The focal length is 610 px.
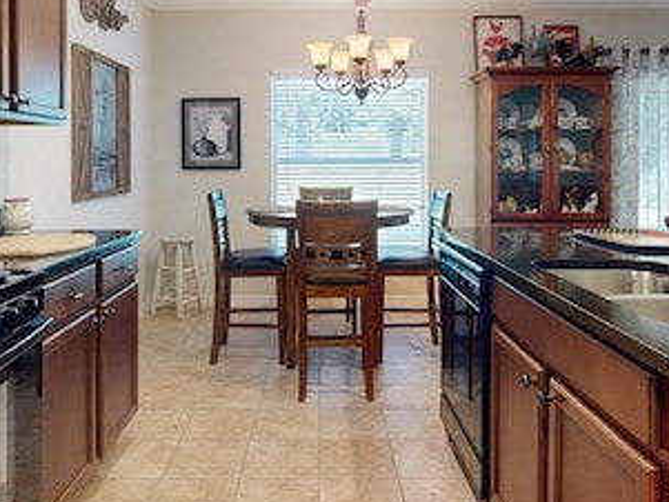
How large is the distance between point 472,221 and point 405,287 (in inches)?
29.8

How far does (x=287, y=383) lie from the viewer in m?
3.41

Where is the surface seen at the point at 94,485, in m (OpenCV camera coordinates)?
(-0.89, 0.84, 2.38)

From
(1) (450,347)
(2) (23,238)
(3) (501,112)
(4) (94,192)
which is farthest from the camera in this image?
(3) (501,112)

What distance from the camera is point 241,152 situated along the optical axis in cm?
480

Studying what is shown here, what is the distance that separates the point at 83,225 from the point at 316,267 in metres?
1.40

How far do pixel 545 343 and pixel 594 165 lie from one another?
3391mm

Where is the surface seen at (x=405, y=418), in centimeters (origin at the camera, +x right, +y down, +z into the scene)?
(33, 75, 300)

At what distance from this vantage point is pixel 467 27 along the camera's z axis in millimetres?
4635

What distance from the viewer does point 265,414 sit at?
9.90 ft

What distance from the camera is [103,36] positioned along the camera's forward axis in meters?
3.59

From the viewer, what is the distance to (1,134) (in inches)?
98.9

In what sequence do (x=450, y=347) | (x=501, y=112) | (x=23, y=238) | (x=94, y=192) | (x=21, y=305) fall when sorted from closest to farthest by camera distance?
(x=21, y=305)
(x=23, y=238)
(x=450, y=347)
(x=94, y=192)
(x=501, y=112)

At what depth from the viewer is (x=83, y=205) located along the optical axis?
11.4 ft

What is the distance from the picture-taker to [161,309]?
15.6 ft

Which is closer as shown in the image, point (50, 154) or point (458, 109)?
point (50, 154)

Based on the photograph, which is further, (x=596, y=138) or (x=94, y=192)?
(x=596, y=138)

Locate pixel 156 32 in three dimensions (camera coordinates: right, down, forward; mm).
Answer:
(-1425, -1763, 4610)

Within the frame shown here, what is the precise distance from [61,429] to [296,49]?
11.4 feet

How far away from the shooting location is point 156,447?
267cm

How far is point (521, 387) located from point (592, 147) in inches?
130

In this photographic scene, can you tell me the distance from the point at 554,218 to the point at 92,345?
3.47 metres

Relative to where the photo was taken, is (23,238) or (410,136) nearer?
(23,238)
